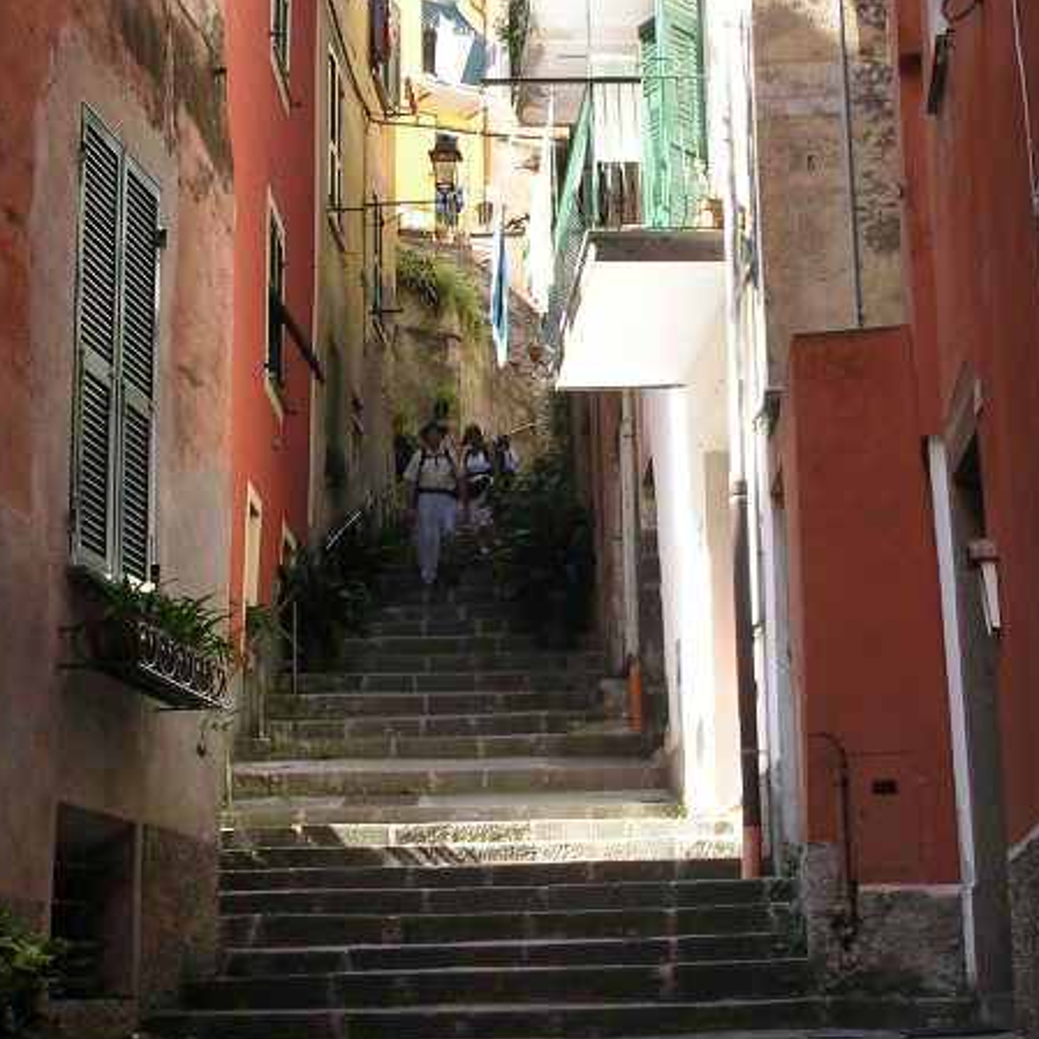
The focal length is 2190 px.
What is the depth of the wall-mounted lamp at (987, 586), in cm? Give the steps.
Edge pixels: (981, 537), (988, 635)
Physical size ≈ 33.0 cm
Size in the image = √((988 − 981)² + (635 − 537)²) = 98 px
Depth = focal length × physical size ÷ size in the image = 2190 × 33.0 ÷ 98 = 737.4 cm
